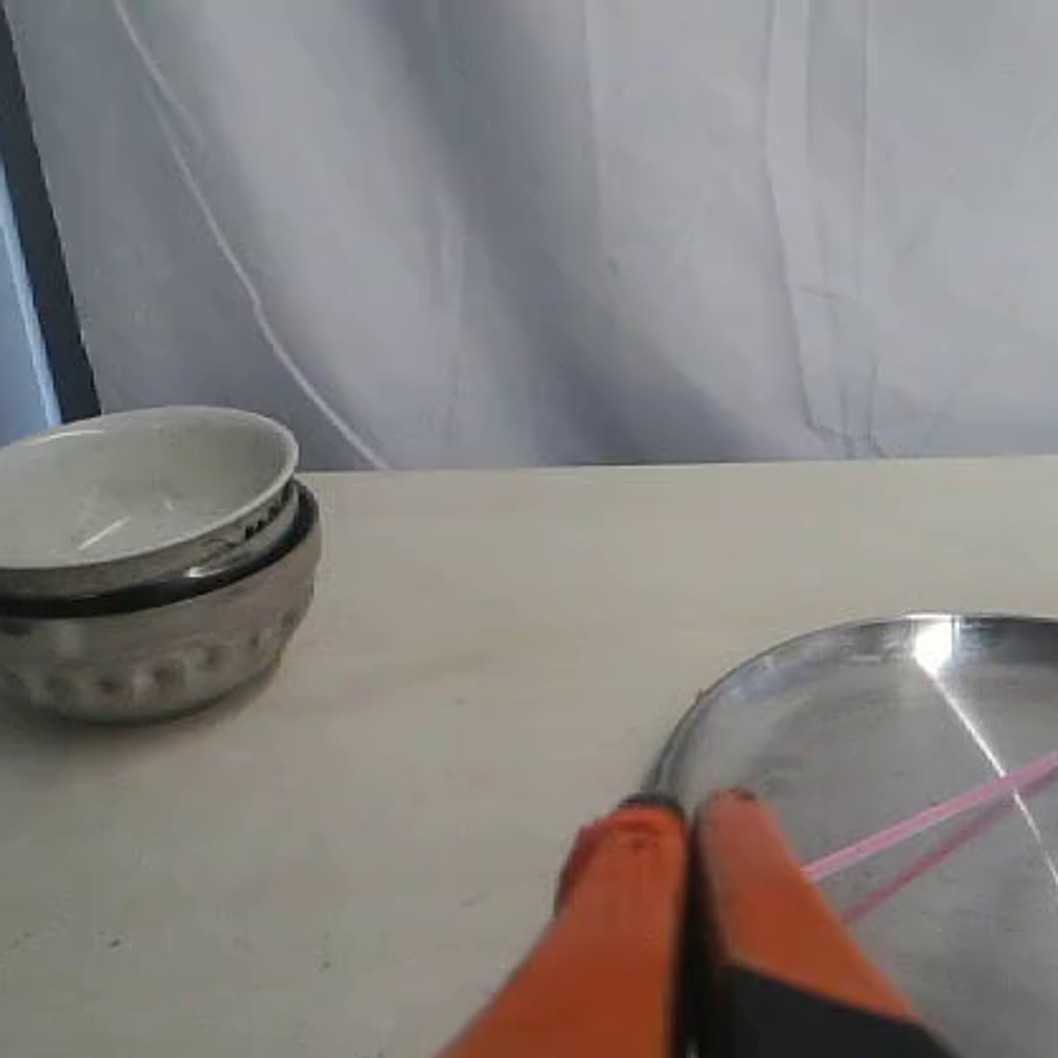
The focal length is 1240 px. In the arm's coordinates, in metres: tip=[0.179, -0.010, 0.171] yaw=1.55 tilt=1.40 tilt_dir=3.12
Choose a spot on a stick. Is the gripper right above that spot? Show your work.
Stick: pixel (960, 808)
Spot straight below the gripper: below the image
Gap right in the image ≈ 0.108 m
Gap up in the image ≈ 0.244 m
Image right, in the arm's axes = (cos(yaw), sin(yaw)) = (cos(1.55), sin(1.55)) = (0.021, 1.000)
Image up, in the arm's axes = (-sin(yaw), cos(yaw)) = (-1.000, 0.021)
Move = gap right * image right + gap up * image up = 0.108 * (0.021, 1.000) + 0.244 * (-1.000, 0.021) = (-0.242, 0.113) m
New position = tip + move = (0.179, -0.010) + (-0.242, 0.113) = (-0.063, 0.103) m
Distance to move = sqrt((-0.242)^2 + 0.113^2) = 0.267 m
Lined up (within 0.02 m)? 0.267 >= 0.02, so no
